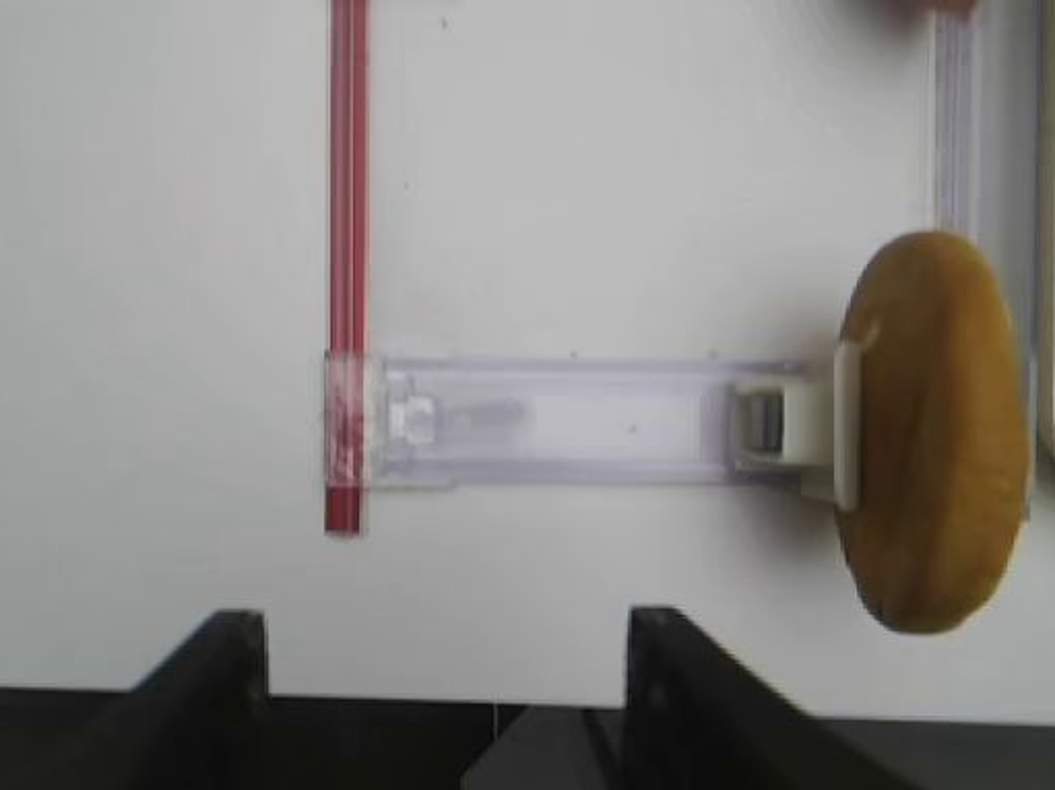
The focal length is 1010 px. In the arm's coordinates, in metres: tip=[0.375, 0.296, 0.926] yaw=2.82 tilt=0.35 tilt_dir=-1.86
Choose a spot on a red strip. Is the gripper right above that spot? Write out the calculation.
Red strip: at (347, 304)
Going straight down, the gripper lands at: (446, 531)
Error right in the image ≈ -0.028 m
Error up in the image ≈ 0.065 m
Image right, in the arm's axes = (cos(yaw), sin(yaw)) = (cos(2.82), sin(2.82)) = (-0.949, 0.316)
Image up, in the arm's axes = (-sin(yaw), cos(yaw)) = (-0.316, -0.949)
Move = error right * image right + error up * image up = -0.028 * (-0.949, 0.316) + 0.065 * (-0.316, -0.949) = (0.006, -0.071) m
New position = tip + move = (0.375, 0.296) + (0.006, -0.071) = (0.381, 0.225) m
Distance to move = sqrt(0.006^2 + (-0.071)^2) = 0.071 m
Lined up (within 0.02 m)? 0.071 >= 0.02, so no
